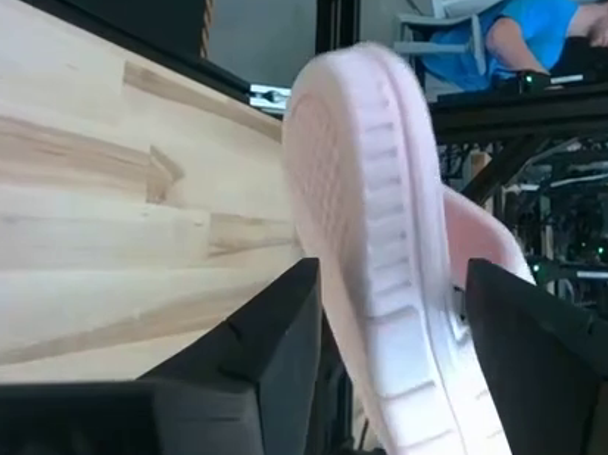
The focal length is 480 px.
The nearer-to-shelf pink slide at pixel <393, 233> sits 1.0 cm from the gripper's fingertips.
